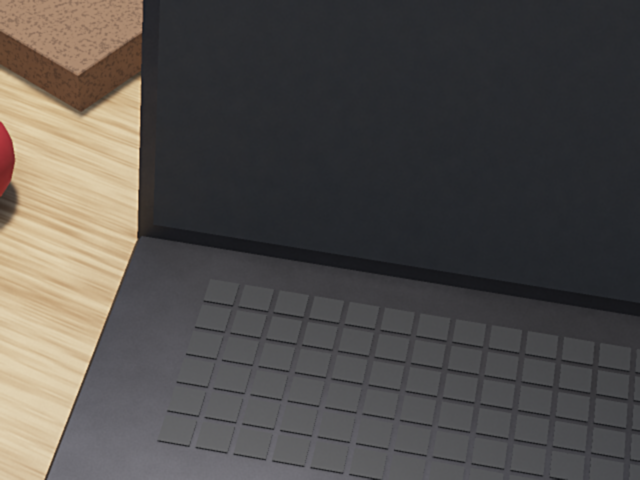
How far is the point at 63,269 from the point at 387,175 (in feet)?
0.615

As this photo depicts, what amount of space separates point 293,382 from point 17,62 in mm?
306

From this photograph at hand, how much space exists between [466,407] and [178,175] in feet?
0.649

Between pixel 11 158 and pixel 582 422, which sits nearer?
pixel 582 422

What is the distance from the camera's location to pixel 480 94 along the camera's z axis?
0.788m

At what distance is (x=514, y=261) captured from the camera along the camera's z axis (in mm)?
834

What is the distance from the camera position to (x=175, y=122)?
2.711 feet

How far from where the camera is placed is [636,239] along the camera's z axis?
0.815 meters

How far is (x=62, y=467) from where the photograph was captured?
0.754 metres

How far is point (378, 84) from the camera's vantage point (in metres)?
0.795

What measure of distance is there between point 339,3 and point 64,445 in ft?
0.835

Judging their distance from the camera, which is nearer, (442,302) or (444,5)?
(444,5)

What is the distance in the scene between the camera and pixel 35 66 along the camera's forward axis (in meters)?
0.960

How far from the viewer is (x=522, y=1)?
76.0cm

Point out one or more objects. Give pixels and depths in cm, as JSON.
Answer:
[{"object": "laptop", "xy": [376, 247], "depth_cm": 84.4}]

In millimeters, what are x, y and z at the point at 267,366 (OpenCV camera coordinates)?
(-27, 64, 803)

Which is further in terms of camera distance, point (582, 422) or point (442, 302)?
point (442, 302)

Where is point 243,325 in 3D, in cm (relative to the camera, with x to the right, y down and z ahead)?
(-4.0, 4.5, 82.2)
